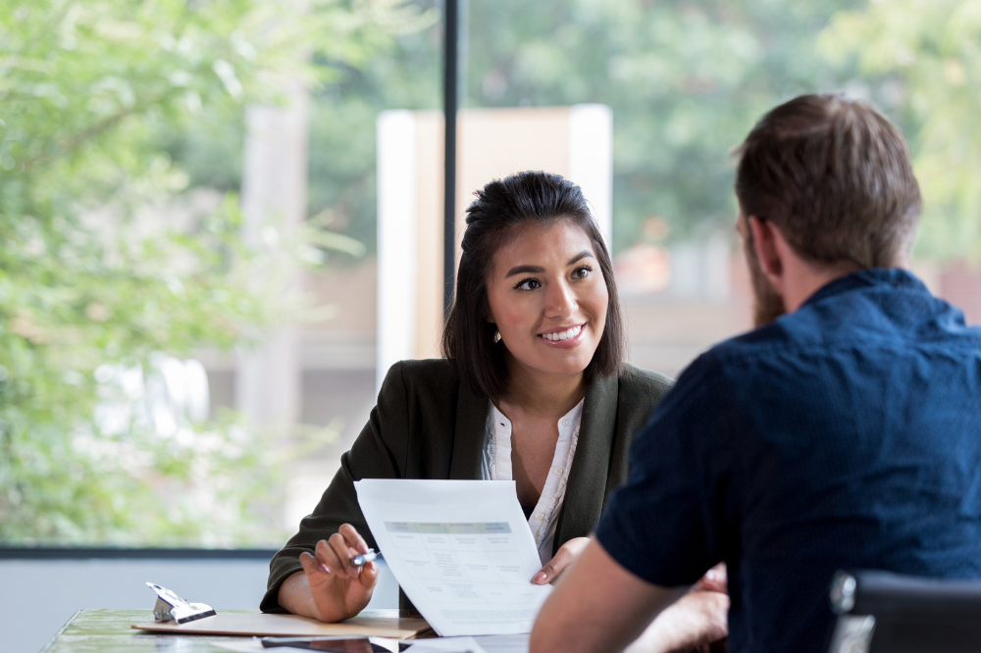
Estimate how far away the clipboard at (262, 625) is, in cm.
344.9
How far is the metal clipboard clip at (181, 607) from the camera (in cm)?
347.2
